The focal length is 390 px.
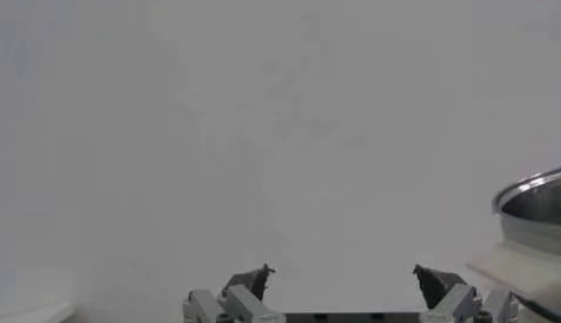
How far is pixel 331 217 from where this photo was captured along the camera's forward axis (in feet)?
2.127

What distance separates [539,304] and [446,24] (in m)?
0.485

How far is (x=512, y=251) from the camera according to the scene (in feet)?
0.893

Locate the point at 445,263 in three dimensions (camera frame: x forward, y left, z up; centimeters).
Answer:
(64.3, -28.7, -17.6)

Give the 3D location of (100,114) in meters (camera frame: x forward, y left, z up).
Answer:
(0.657, 0.284, 0.073)

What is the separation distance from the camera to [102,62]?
0.652 metres

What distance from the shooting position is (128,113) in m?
0.655

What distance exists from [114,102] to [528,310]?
626 mm

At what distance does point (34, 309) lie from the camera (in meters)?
0.683

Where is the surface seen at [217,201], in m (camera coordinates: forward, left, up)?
(0.657, 0.102, -0.066)

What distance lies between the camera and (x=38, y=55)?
65.5cm

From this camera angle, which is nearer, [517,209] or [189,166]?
[517,209]

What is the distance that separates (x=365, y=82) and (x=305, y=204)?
22.3 cm

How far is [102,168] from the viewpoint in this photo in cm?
66.3

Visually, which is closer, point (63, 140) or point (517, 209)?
point (517, 209)

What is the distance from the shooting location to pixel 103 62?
65.1 cm

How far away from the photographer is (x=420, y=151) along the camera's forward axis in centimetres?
63.1

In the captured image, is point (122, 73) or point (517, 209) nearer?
point (517, 209)

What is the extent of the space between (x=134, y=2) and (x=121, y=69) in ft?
0.340

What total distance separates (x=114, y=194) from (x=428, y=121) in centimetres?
52.9

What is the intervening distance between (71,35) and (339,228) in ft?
1.713
